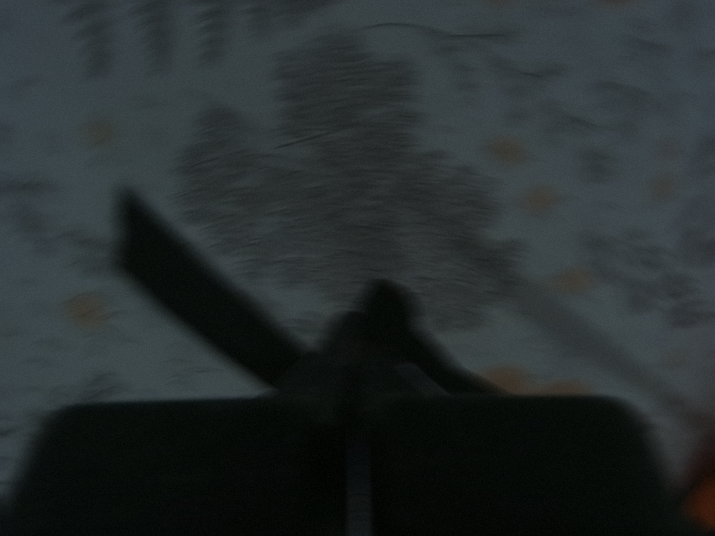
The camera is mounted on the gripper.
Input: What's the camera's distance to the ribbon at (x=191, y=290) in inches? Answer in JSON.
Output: {"value_in": 6.9}
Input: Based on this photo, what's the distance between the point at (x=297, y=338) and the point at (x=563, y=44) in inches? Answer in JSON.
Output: {"value_in": 6.7}
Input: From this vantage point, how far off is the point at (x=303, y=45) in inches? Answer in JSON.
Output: {"value_in": 6.4}
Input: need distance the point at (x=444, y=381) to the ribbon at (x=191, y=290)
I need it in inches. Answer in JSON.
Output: {"value_in": 4.8}
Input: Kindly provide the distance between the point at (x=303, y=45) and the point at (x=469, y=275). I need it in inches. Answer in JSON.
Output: {"value_in": 4.7}
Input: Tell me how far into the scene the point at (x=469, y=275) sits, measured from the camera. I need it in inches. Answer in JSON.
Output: {"value_in": 8.0}
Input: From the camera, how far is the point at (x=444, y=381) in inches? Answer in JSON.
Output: {"value_in": 8.3}
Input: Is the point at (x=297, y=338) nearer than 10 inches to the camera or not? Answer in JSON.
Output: {"value": true}
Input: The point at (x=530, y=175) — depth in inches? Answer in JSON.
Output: {"value_in": 7.8}
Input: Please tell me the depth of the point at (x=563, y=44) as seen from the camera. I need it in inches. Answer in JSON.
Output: {"value_in": 7.3}
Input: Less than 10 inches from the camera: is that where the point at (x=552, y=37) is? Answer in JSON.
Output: {"value": true}
